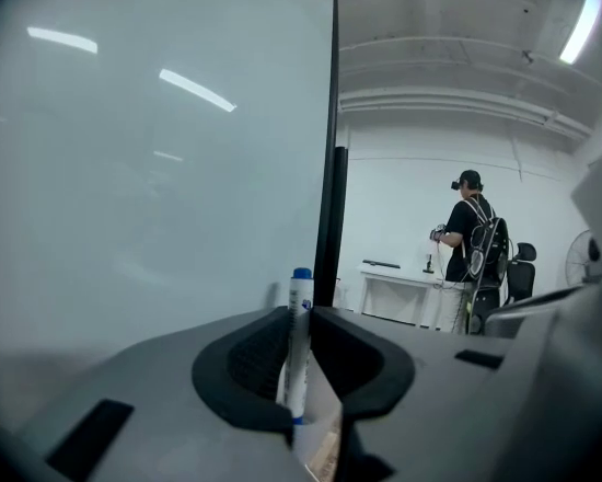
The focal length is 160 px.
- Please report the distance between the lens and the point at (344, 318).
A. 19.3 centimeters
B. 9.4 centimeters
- B.
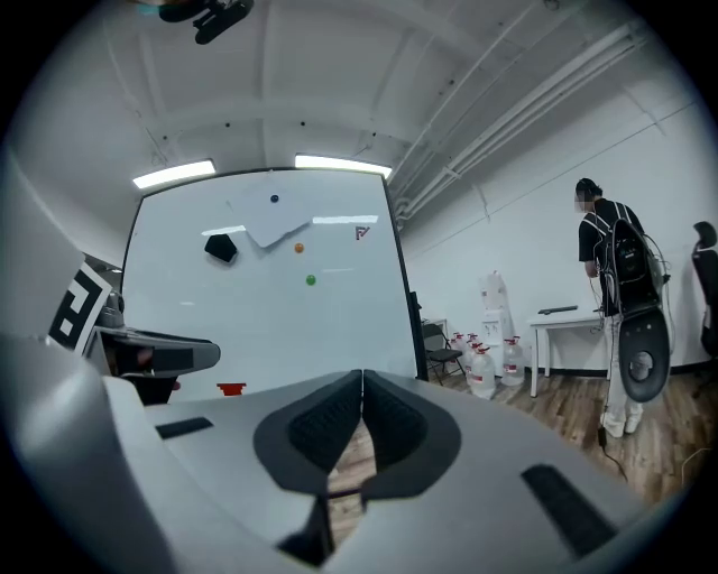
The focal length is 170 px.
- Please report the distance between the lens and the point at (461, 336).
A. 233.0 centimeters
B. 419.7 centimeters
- A.
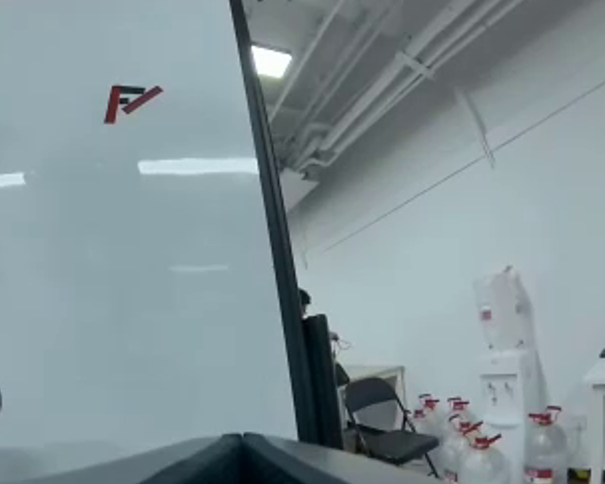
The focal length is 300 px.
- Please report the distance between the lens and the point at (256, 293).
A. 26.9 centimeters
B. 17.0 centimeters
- A.
